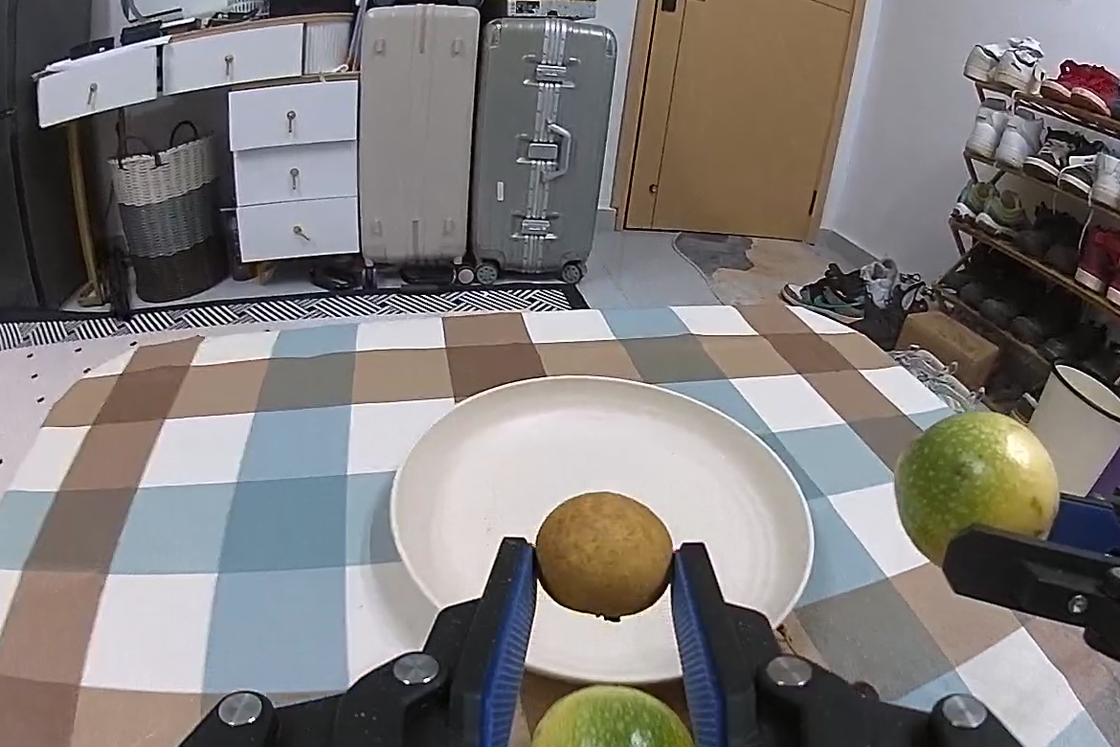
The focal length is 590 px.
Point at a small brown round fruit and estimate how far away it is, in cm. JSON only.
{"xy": [605, 554], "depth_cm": 11.2}
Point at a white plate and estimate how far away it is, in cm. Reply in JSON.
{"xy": [525, 446], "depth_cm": 32.2}
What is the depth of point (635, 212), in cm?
211.8
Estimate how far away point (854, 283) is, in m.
1.660
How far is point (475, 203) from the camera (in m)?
1.474
